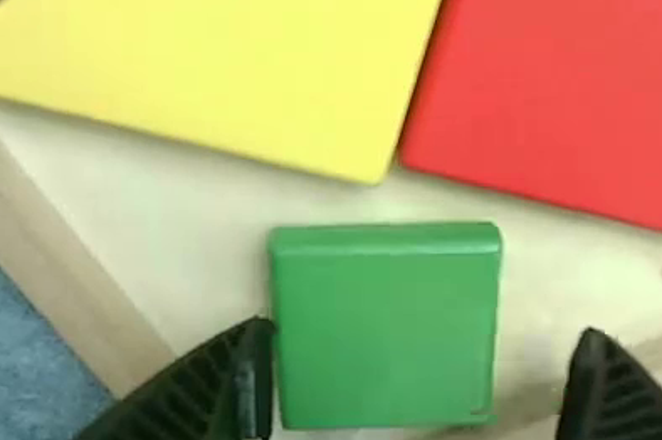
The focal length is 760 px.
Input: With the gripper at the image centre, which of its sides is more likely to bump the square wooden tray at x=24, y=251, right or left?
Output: left
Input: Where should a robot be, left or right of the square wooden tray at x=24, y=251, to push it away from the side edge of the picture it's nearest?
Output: left
